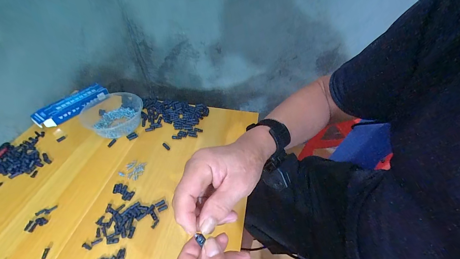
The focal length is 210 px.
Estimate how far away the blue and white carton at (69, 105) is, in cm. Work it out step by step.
Edges: (35, 123), (107, 90)
Physical size ~ 22.4 cm
Size in pixels = sqrt((107 - 35)**2 + (123 - 90)**2) = 79 px
Distance = focal length * physical size / size in pixels = 210 * 22.4 / 79 = 59.5 cm
